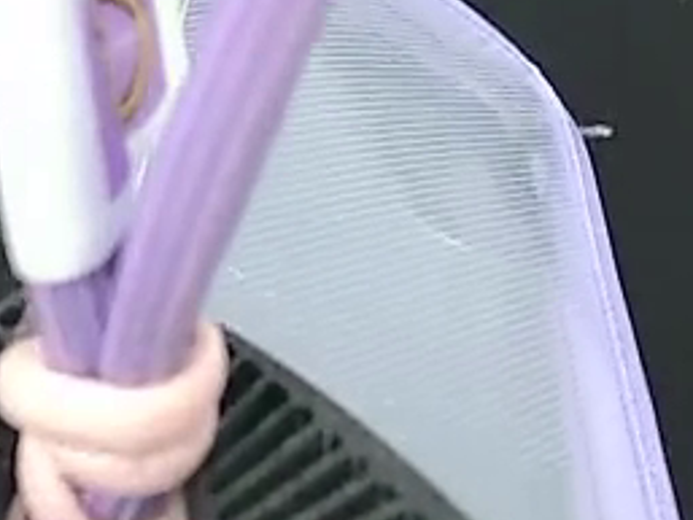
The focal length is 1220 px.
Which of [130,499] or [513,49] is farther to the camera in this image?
[513,49]

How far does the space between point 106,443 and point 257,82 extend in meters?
0.034

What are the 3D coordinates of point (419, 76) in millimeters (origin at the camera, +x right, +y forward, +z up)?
(19, 323, 48)

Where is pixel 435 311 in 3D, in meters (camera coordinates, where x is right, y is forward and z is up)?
(0.022, 0.310, -0.012)

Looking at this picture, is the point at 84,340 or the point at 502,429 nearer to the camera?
the point at 84,340

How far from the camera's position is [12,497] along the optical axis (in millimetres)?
111

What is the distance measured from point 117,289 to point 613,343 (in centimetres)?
24.5

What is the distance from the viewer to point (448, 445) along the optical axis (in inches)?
11.70

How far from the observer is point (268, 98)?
0.086 m

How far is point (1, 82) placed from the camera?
0.084 m

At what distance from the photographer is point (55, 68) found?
8.4 cm

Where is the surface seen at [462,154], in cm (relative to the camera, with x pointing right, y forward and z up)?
(3.0, 32.6, 2.8)

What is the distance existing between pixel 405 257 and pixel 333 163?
30 mm

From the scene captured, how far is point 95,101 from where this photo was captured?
0.291 ft

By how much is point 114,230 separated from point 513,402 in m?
0.229

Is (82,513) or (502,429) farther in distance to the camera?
(502,429)

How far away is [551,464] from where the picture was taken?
311mm

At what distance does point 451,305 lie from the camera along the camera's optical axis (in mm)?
314

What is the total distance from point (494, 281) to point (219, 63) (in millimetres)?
243

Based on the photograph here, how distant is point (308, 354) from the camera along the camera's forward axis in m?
0.286
